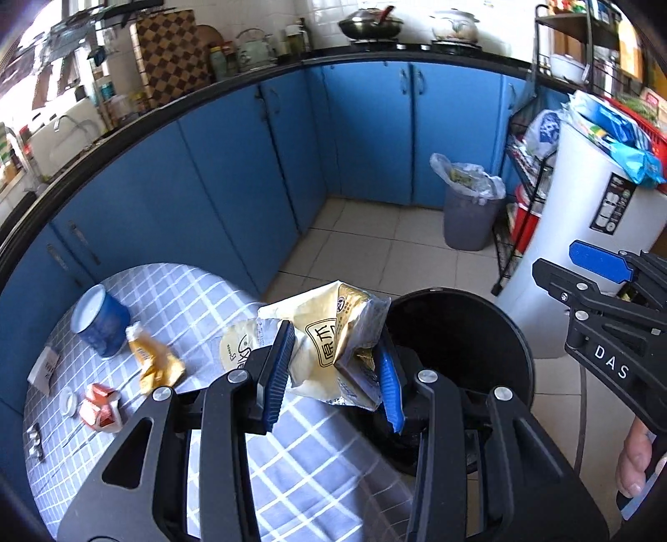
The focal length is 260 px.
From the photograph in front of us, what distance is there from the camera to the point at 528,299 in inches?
21.28

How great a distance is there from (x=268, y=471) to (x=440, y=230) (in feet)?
3.87

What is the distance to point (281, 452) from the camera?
0.471 feet

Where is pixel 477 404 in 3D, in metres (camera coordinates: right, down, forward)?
(0.046, 0.043, 0.064)

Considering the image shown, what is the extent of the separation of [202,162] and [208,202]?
0.11 m

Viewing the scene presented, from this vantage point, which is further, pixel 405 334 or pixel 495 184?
pixel 495 184

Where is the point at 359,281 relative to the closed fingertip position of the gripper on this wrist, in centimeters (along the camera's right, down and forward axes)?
(10.6, 1.5, 86.7)

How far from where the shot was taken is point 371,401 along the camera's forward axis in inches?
4.11

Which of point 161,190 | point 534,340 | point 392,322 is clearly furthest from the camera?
point 534,340

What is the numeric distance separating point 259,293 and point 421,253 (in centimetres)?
68.2

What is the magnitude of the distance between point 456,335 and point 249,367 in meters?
0.33

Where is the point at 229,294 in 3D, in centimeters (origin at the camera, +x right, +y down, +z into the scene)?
(-10.3, 2.6, 24.5)

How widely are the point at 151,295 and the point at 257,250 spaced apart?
2.088 ft

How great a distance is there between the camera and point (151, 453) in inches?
1.54

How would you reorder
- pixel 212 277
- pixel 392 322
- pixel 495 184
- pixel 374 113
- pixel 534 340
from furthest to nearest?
pixel 374 113, pixel 495 184, pixel 534 340, pixel 392 322, pixel 212 277

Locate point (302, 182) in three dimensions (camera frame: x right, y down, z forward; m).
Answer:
(-0.132, -0.376, 1.079)

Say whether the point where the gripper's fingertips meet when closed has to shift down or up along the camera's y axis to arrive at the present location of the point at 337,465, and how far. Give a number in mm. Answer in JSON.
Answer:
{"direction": "down", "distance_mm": 95}

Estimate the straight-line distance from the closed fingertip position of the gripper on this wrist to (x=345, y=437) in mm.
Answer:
85

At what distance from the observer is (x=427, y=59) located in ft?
2.24

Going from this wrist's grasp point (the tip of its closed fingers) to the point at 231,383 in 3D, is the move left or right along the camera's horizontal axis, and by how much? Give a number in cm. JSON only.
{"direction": "left", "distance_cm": 3.1}

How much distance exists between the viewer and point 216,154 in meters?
0.60

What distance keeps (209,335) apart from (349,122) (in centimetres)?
107.8

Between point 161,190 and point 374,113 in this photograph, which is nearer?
point 161,190

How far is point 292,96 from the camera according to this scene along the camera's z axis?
84.4 centimetres

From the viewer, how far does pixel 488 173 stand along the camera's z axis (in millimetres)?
932

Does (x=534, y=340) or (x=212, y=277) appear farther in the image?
(x=534, y=340)

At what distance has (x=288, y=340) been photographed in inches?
3.91
